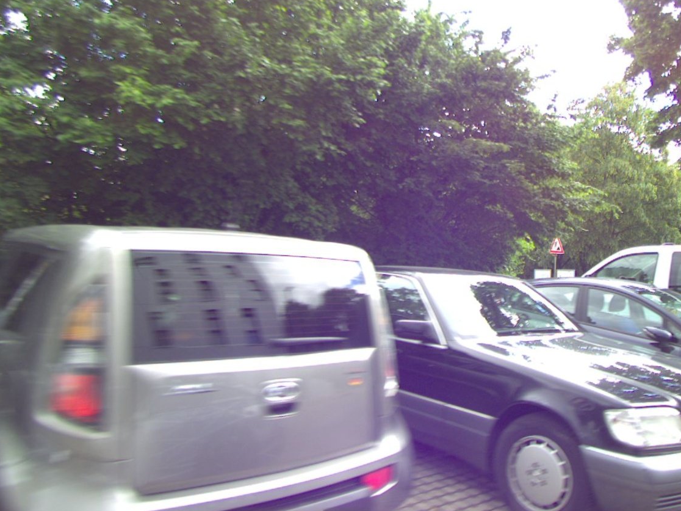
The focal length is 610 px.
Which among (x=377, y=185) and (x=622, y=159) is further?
(x=622, y=159)

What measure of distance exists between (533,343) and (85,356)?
297 cm

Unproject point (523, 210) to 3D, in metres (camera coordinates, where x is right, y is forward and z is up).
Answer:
(4.31, 13.89, 1.01)

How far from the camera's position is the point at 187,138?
30.3 ft

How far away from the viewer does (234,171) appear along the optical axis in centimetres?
1021

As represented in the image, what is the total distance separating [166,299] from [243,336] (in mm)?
627

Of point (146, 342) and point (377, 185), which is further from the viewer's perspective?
point (377, 185)

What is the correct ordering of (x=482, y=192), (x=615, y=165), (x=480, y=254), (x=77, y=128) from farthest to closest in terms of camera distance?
(x=615, y=165)
(x=480, y=254)
(x=482, y=192)
(x=77, y=128)

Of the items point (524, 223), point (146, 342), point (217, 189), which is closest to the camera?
point (146, 342)

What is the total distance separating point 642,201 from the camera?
134ft

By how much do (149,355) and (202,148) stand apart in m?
7.27

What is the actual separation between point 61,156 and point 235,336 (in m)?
7.46

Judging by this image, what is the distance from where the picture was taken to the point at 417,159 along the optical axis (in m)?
12.9

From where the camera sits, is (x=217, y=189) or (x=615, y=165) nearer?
(x=217, y=189)

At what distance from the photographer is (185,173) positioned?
1005 cm

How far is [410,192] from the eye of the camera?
1266 centimetres

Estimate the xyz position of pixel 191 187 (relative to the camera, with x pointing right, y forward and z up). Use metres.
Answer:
(-2.42, 10.43, 1.07)

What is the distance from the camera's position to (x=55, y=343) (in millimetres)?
2181

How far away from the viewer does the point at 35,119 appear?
362 inches

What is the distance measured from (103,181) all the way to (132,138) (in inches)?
83.7

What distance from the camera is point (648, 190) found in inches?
1585

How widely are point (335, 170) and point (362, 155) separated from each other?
606 mm

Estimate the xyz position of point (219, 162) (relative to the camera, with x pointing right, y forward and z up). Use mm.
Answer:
(-1871, 9948, 1403)
